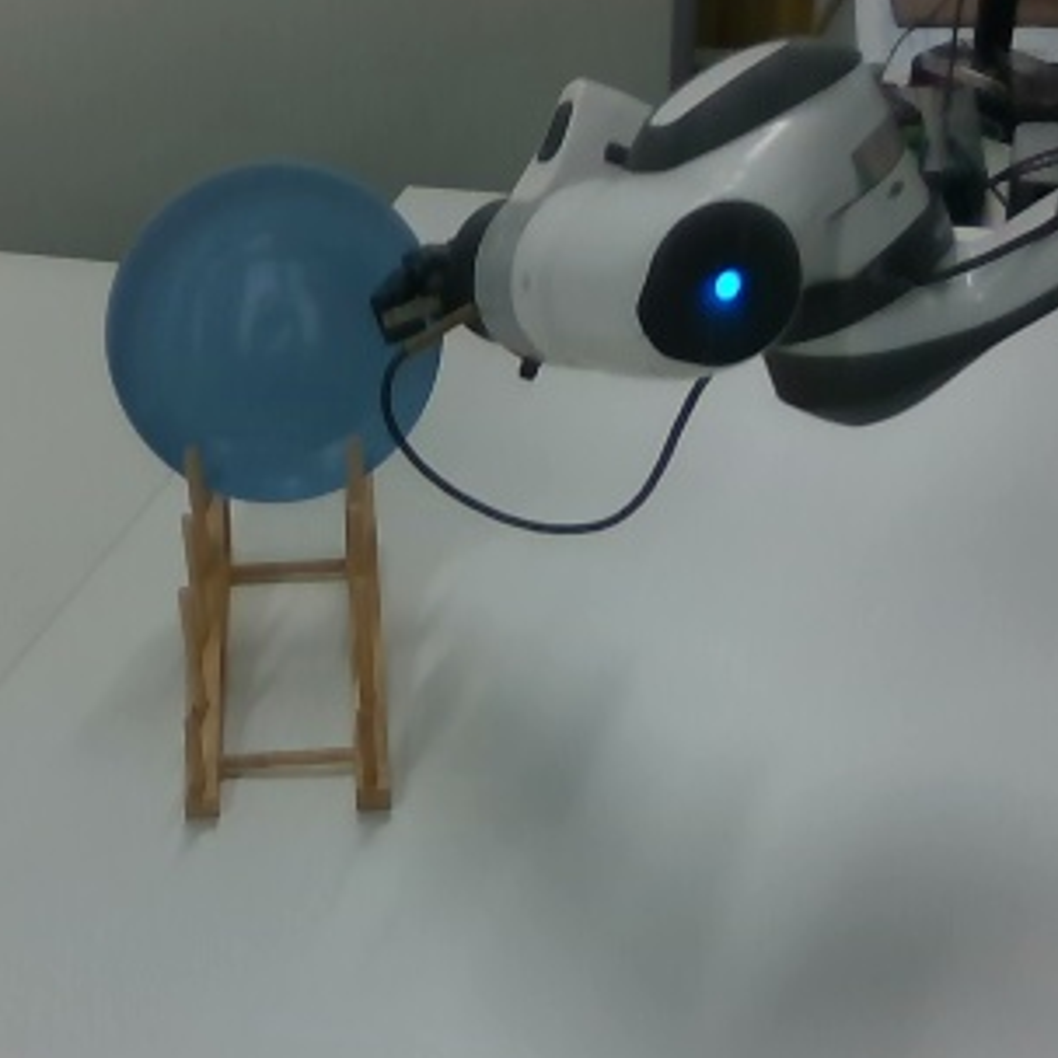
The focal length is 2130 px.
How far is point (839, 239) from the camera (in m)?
0.953
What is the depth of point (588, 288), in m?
0.940
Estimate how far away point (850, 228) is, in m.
0.951
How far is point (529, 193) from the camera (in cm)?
102.5
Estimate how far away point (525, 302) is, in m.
1.007
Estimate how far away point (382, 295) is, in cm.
113.9
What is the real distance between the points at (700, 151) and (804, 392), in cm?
13.6
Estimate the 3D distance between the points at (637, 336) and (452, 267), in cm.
19.7
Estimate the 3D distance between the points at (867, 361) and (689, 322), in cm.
12.0
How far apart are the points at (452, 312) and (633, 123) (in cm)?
13.7
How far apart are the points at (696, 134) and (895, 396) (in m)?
0.155
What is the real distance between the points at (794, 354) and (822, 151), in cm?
10.3
